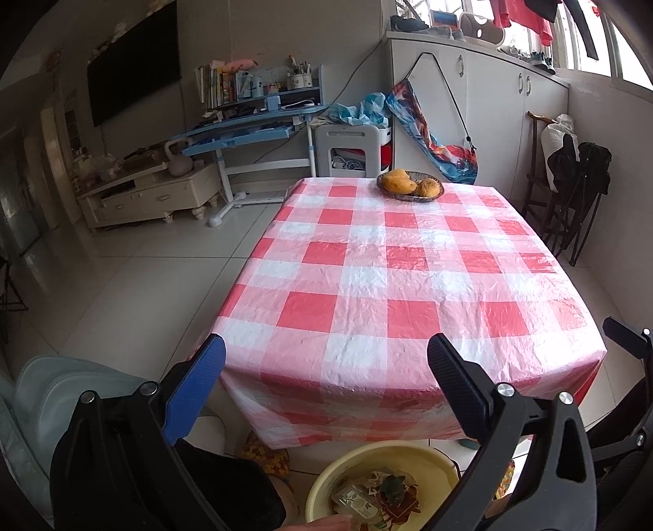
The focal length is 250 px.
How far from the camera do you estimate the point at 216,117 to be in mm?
1221

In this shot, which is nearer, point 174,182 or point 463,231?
point 463,231

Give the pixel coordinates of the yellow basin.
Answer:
(326,486)

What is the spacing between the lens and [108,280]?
3.579ft

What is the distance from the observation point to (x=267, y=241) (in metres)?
0.390

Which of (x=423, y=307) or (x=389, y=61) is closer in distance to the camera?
(x=423, y=307)

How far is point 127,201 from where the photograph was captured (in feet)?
4.790

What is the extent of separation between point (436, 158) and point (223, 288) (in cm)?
122.5

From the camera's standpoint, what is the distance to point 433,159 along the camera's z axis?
1.163m

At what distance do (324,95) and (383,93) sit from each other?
350 mm

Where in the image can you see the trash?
(376, 496)

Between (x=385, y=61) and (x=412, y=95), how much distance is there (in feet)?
1.170

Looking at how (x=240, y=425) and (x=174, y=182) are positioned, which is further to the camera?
(x=174, y=182)

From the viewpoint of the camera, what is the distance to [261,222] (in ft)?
4.597

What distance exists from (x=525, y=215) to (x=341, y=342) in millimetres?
1656

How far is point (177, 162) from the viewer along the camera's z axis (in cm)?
128.8

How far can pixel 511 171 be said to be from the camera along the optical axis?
1.150 m

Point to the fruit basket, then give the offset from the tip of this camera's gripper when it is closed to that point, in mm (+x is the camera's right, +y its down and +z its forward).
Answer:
[410,187], offset (176, -194, 350)

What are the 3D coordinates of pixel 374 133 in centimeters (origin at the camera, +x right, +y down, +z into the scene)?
(24.8, -65.1, 111.0)

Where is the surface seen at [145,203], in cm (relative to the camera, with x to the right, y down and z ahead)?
(-129.6, -44.6, 144.7)

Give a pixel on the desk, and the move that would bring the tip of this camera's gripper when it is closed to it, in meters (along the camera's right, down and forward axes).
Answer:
(408, 286), offset (0.102, -0.009, 0.164)
